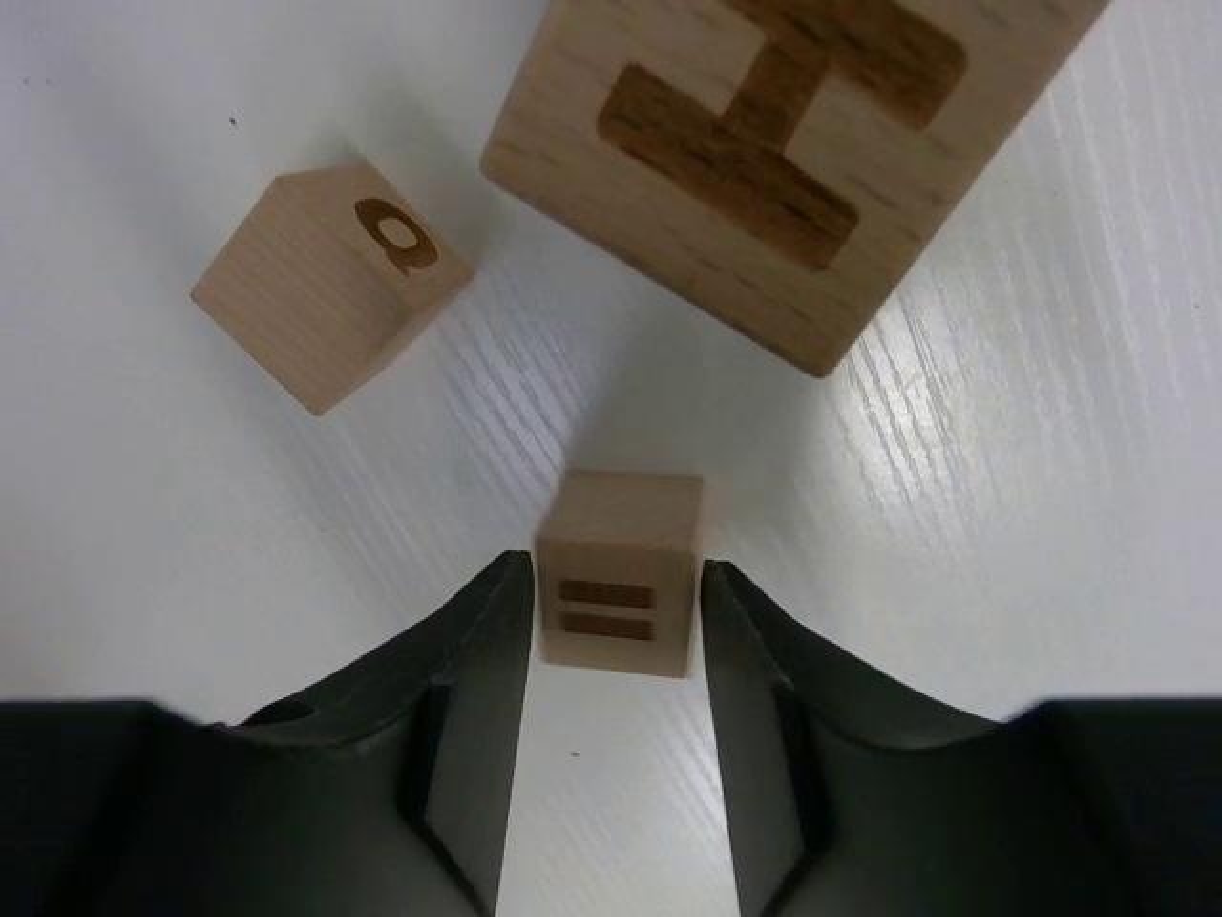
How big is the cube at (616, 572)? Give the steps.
Actual size ~ 3.9 cm
Opposite edges: (611, 669), (622, 475)
Size in the image = sqrt((622 - 611)**2 + (669 - 475)**2) = 194 px
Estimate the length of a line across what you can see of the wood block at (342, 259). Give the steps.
Actual size ~ 3.9 cm
Opposite edges: (250, 353), (401, 201)
Size in the image = sqrt((401 - 250)**2 + (353 - 201)**2) = 214 px
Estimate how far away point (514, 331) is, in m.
0.150
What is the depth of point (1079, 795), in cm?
3.2
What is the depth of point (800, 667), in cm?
8.9
